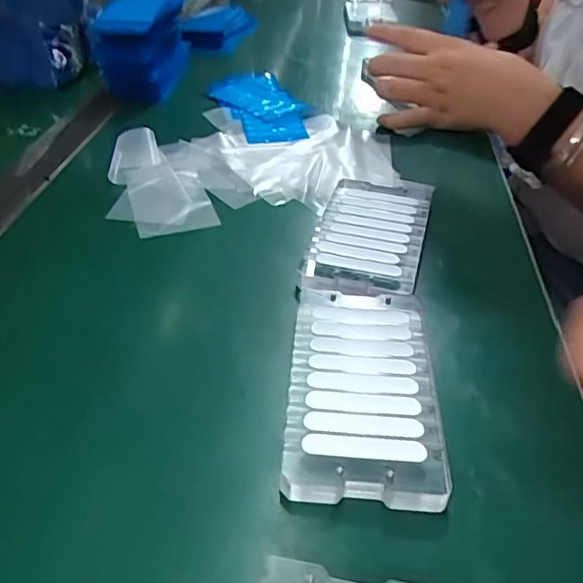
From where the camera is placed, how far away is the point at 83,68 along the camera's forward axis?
0.605 m

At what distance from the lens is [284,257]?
0.363 m

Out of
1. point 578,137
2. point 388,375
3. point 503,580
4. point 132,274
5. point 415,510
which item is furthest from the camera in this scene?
point 578,137

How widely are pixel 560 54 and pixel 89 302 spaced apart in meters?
0.524

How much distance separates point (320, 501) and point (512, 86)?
38.3cm

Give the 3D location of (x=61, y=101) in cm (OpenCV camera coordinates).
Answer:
(-24.7, -20.4, 60.9)

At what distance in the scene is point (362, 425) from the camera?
0.249 m

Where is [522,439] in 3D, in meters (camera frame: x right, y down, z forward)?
(0.104, 0.067, 0.255)

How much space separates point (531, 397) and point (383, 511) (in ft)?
0.324

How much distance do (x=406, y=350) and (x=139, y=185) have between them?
0.245 m

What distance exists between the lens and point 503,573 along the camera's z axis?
0.207m

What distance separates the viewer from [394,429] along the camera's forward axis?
246 mm

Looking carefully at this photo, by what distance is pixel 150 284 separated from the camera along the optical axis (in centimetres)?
33.8

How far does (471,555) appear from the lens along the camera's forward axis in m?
0.214

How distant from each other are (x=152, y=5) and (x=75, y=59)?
0.102m

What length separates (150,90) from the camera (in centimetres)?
55.6

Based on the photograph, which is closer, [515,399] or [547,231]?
[515,399]

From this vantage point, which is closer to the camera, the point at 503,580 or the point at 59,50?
the point at 503,580

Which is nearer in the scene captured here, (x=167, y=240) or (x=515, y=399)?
(x=515, y=399)

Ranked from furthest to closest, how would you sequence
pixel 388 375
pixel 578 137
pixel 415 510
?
pixel 578 137 > pixel 388 375 > pixel 415 510

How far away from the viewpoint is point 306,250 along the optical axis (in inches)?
13.73

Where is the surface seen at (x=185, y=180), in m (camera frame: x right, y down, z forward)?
(-0.081, -0.085, 0.434)
